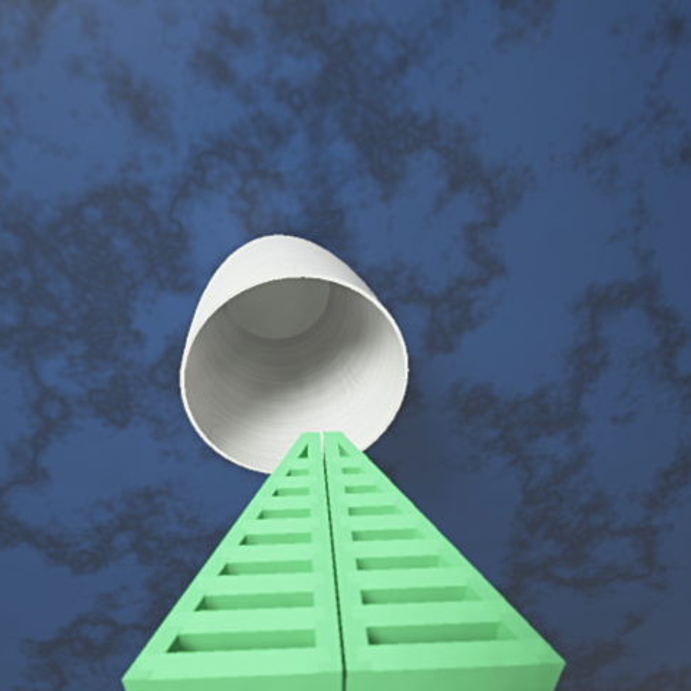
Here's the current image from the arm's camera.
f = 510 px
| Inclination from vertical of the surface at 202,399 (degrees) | 1 deg |
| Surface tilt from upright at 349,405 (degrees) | 2 deg |
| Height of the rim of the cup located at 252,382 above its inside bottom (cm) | 9.4 cm |
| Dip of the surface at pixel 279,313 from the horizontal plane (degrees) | 0 deg |
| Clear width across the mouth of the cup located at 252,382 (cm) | 7.2 cm |
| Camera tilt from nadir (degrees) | 27 deg |
